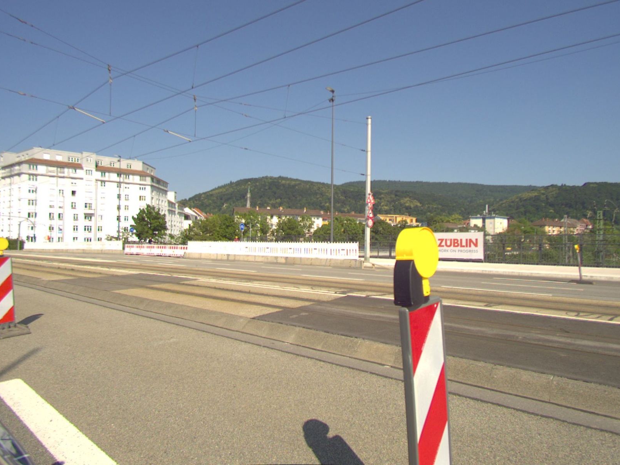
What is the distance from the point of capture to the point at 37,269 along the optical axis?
1715 centimetres

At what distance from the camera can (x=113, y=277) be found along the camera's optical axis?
13.0 m

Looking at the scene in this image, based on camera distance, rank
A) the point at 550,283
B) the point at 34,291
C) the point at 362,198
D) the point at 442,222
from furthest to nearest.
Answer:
the point at 362,198 > the point at 550,283 > the point at 34,291 > the point at 442,222

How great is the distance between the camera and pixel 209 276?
13720mm

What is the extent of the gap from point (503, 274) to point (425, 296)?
44.3 ft

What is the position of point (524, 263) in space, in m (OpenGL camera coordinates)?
(13.17, -1.86, -24.27)

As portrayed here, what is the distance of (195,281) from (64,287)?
355cm

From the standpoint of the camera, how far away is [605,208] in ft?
122

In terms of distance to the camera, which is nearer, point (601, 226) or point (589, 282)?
point (589, 282)

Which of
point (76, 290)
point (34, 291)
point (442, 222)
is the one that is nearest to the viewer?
point (442, 222)

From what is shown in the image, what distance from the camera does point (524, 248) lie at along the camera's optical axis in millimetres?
24284

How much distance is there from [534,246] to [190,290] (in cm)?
2184

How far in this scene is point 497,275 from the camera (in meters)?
20.1

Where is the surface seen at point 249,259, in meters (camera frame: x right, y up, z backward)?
(-4.43, -1.88, -28.00)

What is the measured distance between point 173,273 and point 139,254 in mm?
27723

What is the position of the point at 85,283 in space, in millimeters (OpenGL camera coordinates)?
(-6646, -1453, -11190)

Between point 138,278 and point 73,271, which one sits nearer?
point 138,278

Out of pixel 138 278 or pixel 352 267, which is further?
pixel 352 267

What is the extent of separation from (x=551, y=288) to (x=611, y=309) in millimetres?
5993

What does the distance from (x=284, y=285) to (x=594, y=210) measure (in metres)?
38.7

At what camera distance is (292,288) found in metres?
9.85

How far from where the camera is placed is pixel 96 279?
12400mm

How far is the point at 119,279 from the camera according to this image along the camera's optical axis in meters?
12.6
